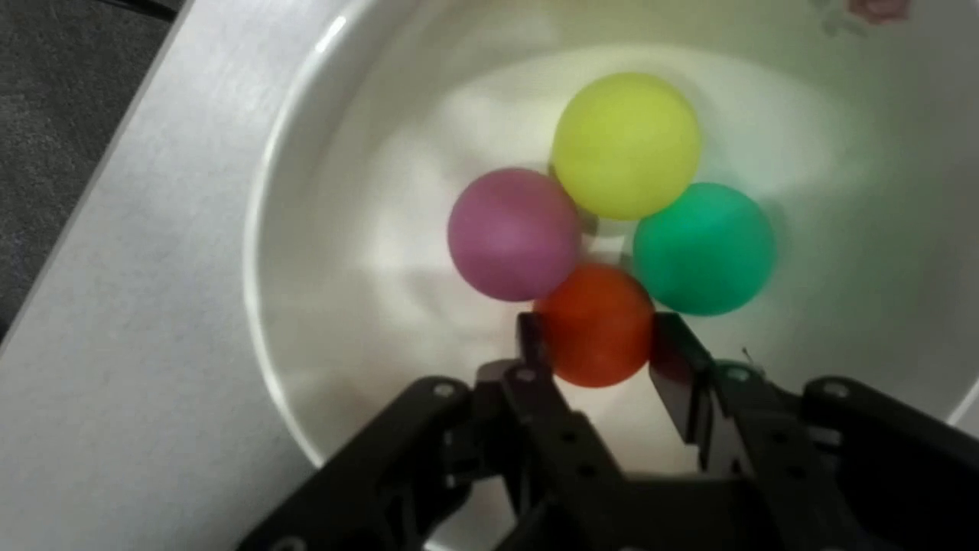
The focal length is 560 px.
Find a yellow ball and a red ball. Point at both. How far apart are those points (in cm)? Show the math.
Yellow ball: at (627, 145), depth ≈ 14.7 cm
Red ball: at (600, 328), depth ≈ 16.3 cm
Offset in the image plane ≈ 5.0 cm
Depth offset = 16.3 - 14.7 = 1.6 cm
Distance = sqrt(offset in the image plane^2 + depth offset^2) = sqrt(5.0^2 + 1.6^2) = 5.2 cm
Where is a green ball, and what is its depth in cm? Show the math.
Position in the image: (705, 248)
Edge pixels: (649, 293), (763, 212)
Span in the image = sqrt((763 - 649)^2 + (293 - 212)^2) = 140 px
Real span ≈ 4.0 cm
Depth = focal length * real span / span in the image = 560 * 4.0 / 140 = 16.0 cm
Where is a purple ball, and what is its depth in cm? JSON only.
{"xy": [515, 234], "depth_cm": 15.8}
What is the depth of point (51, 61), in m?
0.909
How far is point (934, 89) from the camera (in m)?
0.121
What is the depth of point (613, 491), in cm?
8.4
